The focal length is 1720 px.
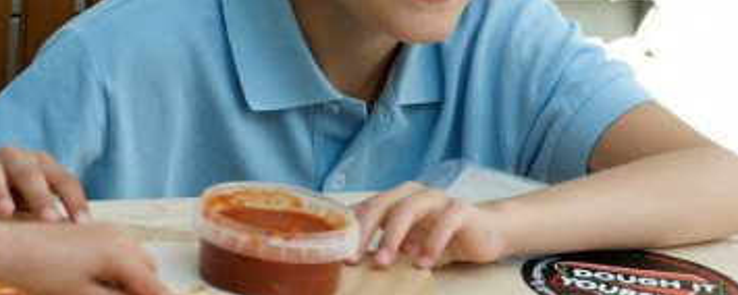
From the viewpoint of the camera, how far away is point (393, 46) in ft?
5.66

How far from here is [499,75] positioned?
172 cm

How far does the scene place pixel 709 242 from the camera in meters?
1.48

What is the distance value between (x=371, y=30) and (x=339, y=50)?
0.04 m

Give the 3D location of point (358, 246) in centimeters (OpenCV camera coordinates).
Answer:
(-1, 7, 130)

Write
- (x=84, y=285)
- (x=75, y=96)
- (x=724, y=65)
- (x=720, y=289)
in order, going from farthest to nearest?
(x=724, y=65) > (x=75, y=96) > (x=720, y=289) > (x=84, y=285)

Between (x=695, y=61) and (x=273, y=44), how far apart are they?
3.07 ft

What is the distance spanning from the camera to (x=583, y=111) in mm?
1664

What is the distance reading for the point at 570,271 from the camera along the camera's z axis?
1.38 metres

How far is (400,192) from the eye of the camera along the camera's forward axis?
1.38 meters

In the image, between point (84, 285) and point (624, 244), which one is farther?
point (624, 244)

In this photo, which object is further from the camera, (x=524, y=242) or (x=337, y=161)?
(x=337, y=161)

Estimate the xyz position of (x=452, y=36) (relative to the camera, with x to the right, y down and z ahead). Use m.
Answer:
(0.08, -0.11, 1.72)

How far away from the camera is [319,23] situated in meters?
1.70

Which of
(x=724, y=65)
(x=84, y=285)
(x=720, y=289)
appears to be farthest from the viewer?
(x=724, y=65)

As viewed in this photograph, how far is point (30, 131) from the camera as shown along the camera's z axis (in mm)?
1609

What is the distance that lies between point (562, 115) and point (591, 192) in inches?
10.2

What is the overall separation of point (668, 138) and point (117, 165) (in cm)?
52

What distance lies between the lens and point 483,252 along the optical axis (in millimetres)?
1351

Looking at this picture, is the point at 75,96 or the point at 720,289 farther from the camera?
the point at 75,96

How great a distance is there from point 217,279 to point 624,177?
0.40 metres

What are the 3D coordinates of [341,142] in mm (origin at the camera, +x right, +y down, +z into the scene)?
(-27, -5, 1705)

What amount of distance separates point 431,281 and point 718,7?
1247mm
